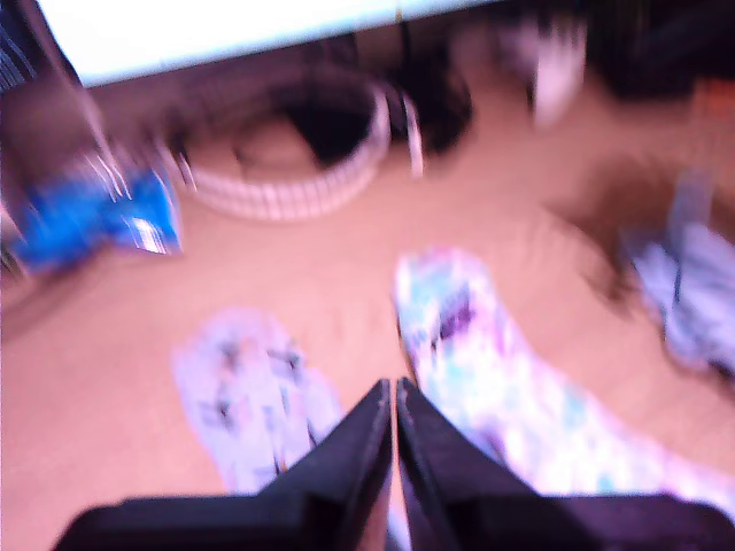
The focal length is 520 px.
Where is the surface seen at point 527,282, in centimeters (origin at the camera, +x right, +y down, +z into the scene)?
(11.7, 0.1, 39.9)

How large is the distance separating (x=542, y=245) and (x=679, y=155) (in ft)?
0.642

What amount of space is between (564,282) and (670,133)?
0.247 m

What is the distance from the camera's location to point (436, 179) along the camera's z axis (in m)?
0.480

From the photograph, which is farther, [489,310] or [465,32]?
[465,32]

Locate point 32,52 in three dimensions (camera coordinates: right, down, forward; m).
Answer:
(-0.236, -0.158, 0.357)

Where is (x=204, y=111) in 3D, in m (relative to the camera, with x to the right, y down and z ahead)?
(-0.178, -0.178, 0.546)

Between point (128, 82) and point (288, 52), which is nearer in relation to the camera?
point (128, 82)

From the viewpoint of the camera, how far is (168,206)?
431 millimetres

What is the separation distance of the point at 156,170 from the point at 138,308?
0.141 meters

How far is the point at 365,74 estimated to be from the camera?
560 mm

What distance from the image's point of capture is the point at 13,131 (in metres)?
0.474

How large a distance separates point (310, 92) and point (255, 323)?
316mm

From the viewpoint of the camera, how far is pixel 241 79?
551 mm

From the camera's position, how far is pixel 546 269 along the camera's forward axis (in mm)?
408

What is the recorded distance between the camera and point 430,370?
12.55 inches

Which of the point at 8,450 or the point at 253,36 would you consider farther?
the point at 253,36

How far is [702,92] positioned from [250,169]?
0.496 meters

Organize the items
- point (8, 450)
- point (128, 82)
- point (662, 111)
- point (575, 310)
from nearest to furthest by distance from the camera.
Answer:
point (8, 450) < point (575, 310) < point (128, 82) < point (662, 111)

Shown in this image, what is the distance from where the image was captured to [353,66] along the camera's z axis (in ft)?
1.863

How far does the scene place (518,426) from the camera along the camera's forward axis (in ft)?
1.012

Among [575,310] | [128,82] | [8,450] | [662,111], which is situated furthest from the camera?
[662,111]

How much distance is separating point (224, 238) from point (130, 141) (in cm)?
14.6
